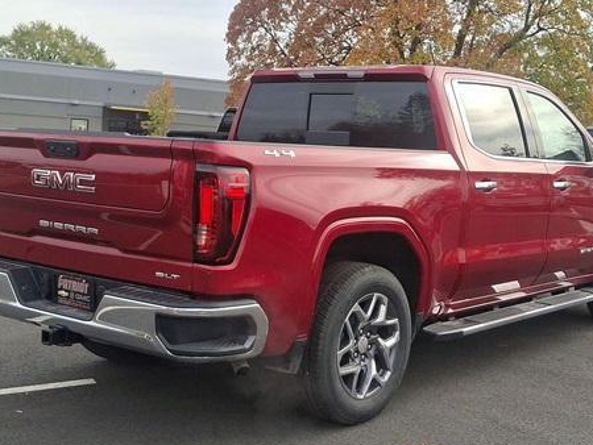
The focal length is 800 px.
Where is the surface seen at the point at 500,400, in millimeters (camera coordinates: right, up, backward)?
(1247, -1094, -4853)

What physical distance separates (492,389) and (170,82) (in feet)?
165

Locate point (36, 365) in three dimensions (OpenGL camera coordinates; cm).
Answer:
(-174, -96, -543)

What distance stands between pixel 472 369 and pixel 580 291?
4.69ft

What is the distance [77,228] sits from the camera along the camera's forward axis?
4.07 metres

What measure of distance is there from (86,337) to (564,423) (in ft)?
8.75

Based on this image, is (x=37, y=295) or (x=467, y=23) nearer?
(x=37, y=295)

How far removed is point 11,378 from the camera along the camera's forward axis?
5124mm

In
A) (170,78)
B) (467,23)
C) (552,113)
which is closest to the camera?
(552,113)

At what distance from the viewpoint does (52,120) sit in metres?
52.3

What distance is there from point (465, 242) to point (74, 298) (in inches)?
92.3

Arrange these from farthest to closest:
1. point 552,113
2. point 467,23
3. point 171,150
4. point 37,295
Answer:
1. point 467,23
2. point 552,113
3. point 37,295
4. point 171,150

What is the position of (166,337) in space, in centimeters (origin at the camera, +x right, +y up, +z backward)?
(-58, -52, -361)

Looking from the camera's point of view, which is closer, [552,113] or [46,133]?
[46,133]

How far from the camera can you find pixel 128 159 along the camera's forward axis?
3.80 meters

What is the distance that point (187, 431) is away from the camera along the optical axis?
4.28m

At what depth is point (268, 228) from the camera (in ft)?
12.3

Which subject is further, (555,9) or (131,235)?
(555,9)

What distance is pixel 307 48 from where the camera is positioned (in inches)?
958

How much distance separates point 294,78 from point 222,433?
8.34 ft

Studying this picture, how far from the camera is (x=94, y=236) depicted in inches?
157

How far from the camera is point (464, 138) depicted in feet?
16.5

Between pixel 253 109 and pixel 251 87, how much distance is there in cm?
20
